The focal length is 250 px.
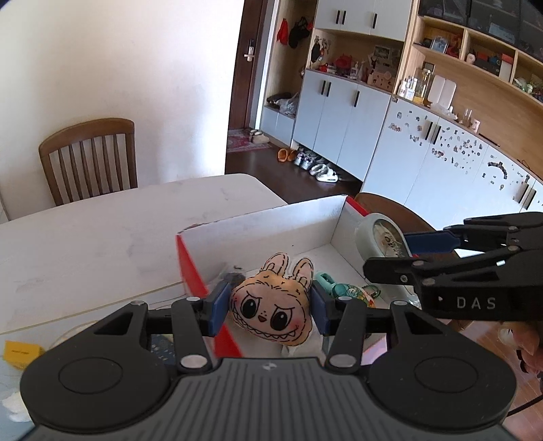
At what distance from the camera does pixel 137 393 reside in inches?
1.70

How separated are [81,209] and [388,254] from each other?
1.802 feet

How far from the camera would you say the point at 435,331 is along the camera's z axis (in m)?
0.069

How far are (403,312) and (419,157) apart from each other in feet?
6.149

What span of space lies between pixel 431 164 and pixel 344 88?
38.81 inches

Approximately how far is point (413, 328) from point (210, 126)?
1336mm

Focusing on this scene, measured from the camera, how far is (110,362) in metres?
0.051

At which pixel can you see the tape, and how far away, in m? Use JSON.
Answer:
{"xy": [381, 237], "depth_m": 0.173}

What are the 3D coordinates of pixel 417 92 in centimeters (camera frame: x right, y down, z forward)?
(118.0, -106.3, 157.1)

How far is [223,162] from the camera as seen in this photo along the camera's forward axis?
1428 millimetres

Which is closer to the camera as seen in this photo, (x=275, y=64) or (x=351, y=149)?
(x=351, y=149)

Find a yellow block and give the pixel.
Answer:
(20, 353)

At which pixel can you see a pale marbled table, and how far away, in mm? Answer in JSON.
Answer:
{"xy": [85, 237], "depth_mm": 376}

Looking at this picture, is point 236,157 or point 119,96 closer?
point 119,96

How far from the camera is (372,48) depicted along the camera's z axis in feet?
5.948

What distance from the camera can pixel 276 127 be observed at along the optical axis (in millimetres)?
2783

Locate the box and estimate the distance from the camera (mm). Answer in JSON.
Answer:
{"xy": [258, 226], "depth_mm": 339}

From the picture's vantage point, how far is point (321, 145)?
233.0 cm

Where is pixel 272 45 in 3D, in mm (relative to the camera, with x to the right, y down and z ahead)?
(26, -2072, 2383)

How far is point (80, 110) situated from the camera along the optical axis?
0.785 metres

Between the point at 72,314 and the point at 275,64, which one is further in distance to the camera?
the point at 275,64
